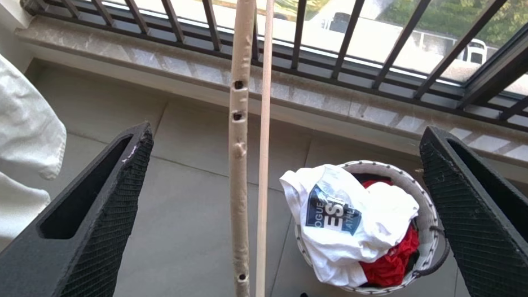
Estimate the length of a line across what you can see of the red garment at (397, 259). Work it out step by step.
Physical size ≈ 17.0 cm
Opposite edges: (367, 282), (419, 244)
Apparent size = √((419 - 367)² + (282 - 244)²) = 64 px
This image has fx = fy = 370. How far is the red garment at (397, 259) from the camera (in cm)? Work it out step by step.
Depth = focal length × physical size / apparent size = 370 × 17.0 / 64 = 98.3 cm
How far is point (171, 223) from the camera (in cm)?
133.1
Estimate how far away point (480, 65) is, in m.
0.949
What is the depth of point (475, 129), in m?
1.095
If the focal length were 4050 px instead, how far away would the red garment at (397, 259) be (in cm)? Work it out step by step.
Depth = focal length × physical size / apparent size = 4050 × 17.0 / 64 = 1075.8 cm
